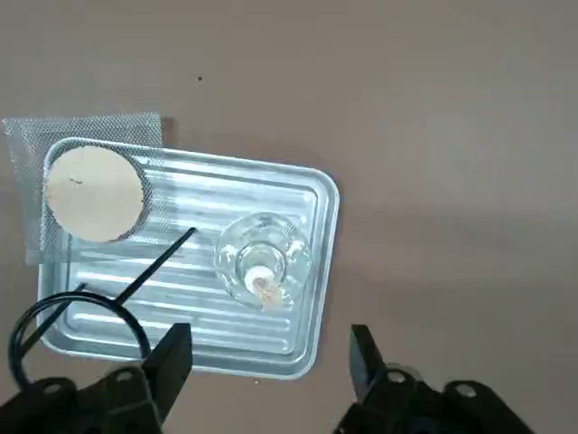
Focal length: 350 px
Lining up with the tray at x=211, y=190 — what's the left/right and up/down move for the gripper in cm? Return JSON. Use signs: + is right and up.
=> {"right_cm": -6.5, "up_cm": 5.8}
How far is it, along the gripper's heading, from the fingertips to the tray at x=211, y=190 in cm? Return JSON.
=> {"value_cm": 16.7}
